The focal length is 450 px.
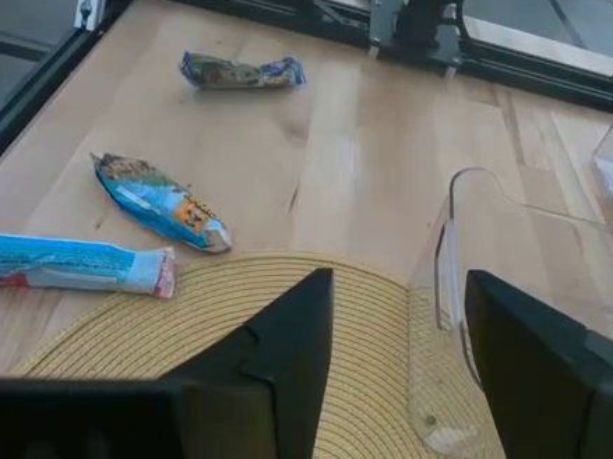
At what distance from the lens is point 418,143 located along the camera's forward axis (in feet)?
1.58

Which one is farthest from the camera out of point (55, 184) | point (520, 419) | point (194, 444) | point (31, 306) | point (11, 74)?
point (11, 74)

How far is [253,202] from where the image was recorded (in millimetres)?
389

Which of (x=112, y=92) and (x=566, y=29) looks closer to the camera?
(x=112, y=92)

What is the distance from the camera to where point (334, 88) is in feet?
1.70

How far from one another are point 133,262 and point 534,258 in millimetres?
340

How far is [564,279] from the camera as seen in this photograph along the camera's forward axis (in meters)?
0.39

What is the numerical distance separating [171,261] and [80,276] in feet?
0.18

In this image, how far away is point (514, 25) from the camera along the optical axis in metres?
2.90

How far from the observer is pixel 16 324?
29.7cm

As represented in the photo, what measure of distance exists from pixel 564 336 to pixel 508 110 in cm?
56.3

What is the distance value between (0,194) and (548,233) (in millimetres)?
472

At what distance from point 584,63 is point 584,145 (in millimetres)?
221

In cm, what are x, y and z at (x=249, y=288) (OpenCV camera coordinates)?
(-4.0, 4.2, 33.6)

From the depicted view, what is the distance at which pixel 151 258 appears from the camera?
32.0 cm

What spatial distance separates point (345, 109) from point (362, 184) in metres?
0.12

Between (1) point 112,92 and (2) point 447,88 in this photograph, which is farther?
(2) point 447,88

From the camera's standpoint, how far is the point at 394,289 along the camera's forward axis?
13.98 inches

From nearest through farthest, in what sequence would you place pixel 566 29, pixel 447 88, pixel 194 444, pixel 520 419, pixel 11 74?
pixel 194 444 < pixel 520 419 < pixel 447 88 < pixel 11 74 < pixel 566 29

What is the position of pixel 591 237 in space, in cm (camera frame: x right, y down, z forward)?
(29.4, 0.9, 43.3)

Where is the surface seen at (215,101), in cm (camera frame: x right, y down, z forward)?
(-9.0, -13.1, 46.6)

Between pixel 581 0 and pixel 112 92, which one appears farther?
pixel 581 0

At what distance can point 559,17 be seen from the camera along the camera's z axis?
312.7 cm
